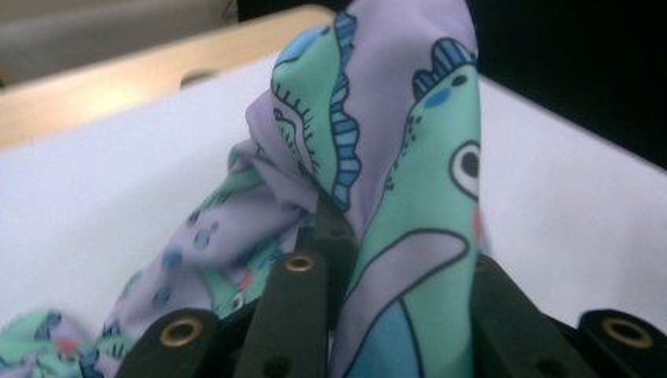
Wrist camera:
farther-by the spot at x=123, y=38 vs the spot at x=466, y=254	1.398 meters
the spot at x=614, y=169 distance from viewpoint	0.332 meters
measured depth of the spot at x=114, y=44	1.447 meters
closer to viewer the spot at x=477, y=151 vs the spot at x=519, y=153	the spot at x=477, y=151
